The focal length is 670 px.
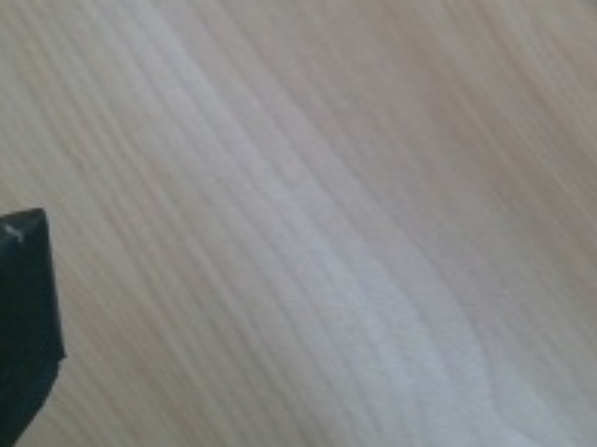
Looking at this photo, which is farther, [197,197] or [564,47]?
[564,47]

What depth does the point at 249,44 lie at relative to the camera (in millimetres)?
245

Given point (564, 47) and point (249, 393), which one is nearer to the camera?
point (249, 393)

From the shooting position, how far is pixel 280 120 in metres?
0.236

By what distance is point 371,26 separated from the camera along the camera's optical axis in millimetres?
253

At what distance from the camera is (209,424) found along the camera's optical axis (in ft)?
0.661

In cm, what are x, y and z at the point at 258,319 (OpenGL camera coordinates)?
(-1.2, -3.0, -21.2)

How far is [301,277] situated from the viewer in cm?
21.8

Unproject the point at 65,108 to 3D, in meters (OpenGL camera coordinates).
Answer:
(-0.080, 0.040, -0.230)

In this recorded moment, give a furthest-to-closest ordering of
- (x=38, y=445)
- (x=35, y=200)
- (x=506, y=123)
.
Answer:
(x=506, y=123) → (x=35, y=200) → (x=38, y=445)

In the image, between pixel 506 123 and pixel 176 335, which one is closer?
pixel 176 335

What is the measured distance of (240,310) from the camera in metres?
0.213

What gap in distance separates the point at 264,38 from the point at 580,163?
0.126m

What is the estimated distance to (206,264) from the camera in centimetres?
21.6

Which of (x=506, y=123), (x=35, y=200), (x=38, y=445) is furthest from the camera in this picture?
(x=506, y=123)

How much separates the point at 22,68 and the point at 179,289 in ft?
0.319

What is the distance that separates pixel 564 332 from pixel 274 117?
12.3 cm

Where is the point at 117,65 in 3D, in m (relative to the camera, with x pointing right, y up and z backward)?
(-0.064, 0.056, -0.237)

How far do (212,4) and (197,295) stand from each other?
0.366 feet

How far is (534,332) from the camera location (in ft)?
0.718

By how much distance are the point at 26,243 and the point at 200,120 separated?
6.14 inches

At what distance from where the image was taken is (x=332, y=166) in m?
0.232

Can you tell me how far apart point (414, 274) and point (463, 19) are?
107mm
